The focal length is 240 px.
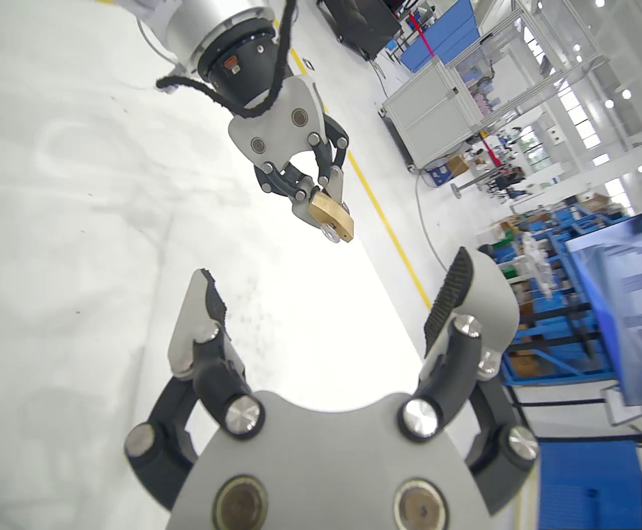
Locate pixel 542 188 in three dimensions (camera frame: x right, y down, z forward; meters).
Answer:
(5.393, -1.582, 5.795)

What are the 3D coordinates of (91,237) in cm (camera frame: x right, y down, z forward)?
(-25.9, -1.6, 24.0)

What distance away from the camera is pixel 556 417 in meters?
2.275

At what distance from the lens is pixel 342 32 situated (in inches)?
126.39

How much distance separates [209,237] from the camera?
1.077 ft

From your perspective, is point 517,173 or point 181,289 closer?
point 181,289

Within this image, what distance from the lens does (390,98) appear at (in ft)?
10.066

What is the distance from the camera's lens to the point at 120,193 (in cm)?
27.3

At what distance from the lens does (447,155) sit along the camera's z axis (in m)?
3.225

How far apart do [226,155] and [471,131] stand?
311.8 centimetres

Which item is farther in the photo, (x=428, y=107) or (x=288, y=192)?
(x=428, y=107)

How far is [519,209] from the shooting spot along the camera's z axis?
6.175 metres

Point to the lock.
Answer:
[332, 216]

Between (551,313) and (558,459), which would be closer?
(551,313)

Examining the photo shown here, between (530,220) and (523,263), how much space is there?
358.9cm

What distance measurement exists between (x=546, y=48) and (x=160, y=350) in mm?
3752

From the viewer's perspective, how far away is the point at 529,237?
9.120ft

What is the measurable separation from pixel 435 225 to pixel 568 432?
8.688 ft
